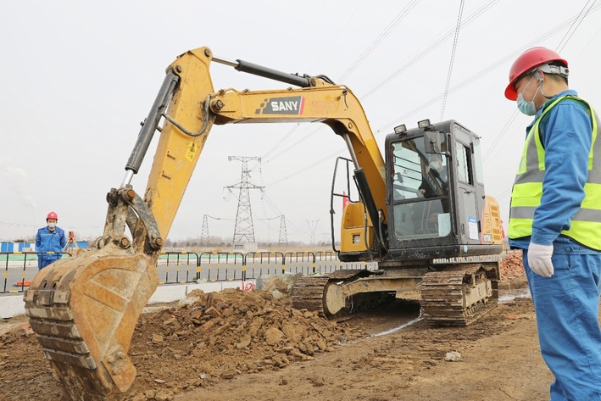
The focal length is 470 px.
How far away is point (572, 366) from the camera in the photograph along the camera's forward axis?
2.49 metres

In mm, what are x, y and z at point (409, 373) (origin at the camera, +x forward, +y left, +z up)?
(4682, -1086, -1732)

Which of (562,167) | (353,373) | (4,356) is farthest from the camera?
(4,356)

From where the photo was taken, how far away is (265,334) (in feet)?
19.5

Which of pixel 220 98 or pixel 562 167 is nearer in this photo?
pixel 562 167

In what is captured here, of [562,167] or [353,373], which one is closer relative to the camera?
[562,167]

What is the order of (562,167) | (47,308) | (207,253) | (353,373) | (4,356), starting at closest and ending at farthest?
(562,167) → (47,308) → (353,373) → (4,356) → (207,253)

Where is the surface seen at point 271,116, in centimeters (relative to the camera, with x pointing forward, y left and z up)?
(631, 39, 113)

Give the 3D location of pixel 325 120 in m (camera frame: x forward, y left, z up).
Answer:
(7.37, -0.40, 1.25)

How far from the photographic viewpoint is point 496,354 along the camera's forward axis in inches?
211

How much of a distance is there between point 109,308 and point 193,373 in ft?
4.40

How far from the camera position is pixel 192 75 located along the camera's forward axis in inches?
210

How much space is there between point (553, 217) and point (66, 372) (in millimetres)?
3789

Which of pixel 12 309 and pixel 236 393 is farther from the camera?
pixel 12 309

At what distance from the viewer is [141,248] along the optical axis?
440cm

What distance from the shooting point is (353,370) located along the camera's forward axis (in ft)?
16.1

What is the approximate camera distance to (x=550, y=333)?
261 cm

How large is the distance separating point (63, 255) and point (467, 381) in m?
10.3

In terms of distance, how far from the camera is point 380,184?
800cm

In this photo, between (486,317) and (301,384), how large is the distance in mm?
5260

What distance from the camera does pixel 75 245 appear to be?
14019 mm

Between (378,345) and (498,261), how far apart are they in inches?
173

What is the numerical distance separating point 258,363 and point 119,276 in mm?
2018
